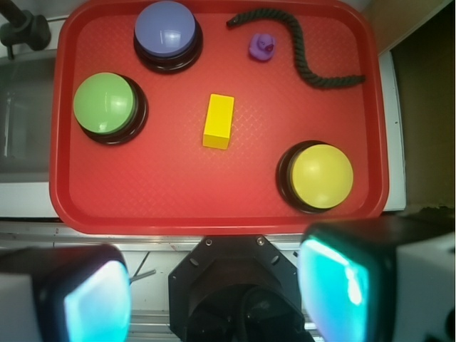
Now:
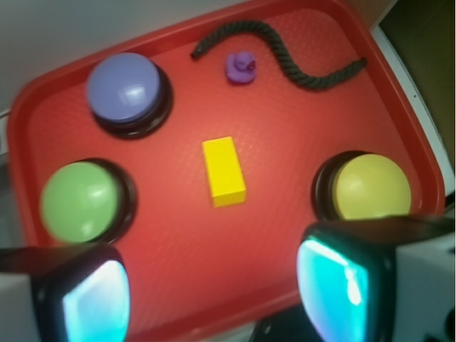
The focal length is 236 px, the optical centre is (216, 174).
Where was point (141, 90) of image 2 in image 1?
[177, 36]
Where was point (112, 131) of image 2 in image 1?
[144, 60]
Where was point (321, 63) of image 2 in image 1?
[328, 67]
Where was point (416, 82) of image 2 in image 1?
[402, 111]
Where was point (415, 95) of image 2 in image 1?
[397, 122]
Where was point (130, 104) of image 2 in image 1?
[165, 44]
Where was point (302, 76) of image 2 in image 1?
[306, 71]
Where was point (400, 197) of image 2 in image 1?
[341, 184]
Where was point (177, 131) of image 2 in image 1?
[194, 79]
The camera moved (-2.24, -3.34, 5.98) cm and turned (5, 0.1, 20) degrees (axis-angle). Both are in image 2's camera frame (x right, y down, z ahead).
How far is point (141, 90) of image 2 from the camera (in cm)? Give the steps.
In image 1: (177, 36)
Lens distortion: small
Corrected for the turn = (177, 36) rotated by (-5, -0.1, -20) degrees = (139, 82)
Parallax in y = 82 - 90 = -8 px, too small to triangulate
Depth by eye ≈ 21.4 cm
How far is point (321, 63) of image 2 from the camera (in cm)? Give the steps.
In image 1: (328, 67)
Lens distortion: small
Corrected for the turn = (328, 67) rotated by (-5, -0.1, -20) degrees = (285, 61)
Parallax in x = 285 - 321 = -36 px
Pixels from centre = 285 - 216 = 69 px
Depth = (focal length * move right - pixels from centre * move ahead) / parallax = (236 * (-2.24) - 69 * 5.98) / (-36) = (-528.64 - 412.62) / (-36) = -941.26 / (-36) = 26.1 cm
